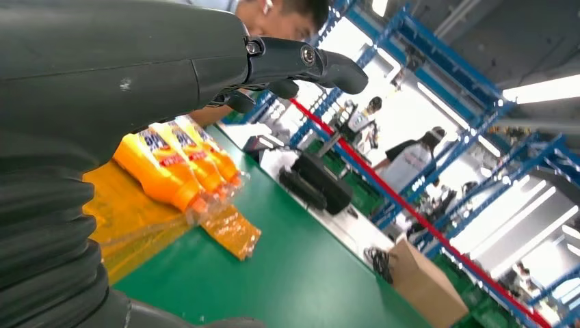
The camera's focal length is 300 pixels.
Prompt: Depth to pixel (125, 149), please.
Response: It's roughly 46.6 cm from the lens.

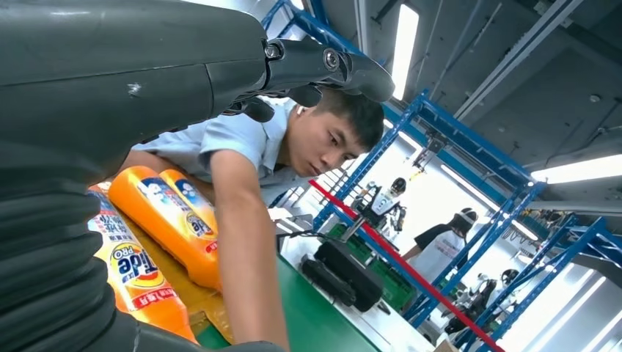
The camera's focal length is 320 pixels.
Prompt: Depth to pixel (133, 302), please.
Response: It's roughly 31.6 cm from the lens.

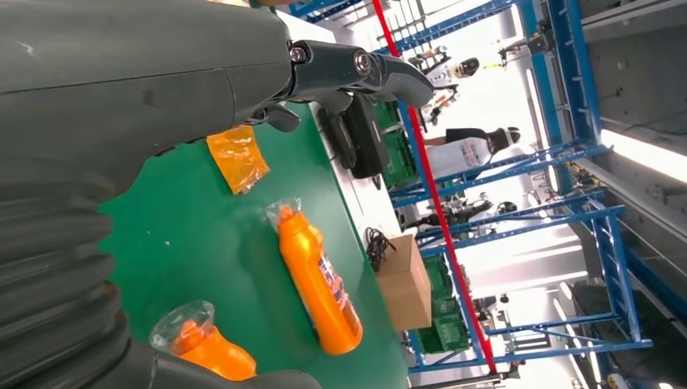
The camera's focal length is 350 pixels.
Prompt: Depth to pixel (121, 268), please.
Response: It's roughly 34.8 cm from the lens.

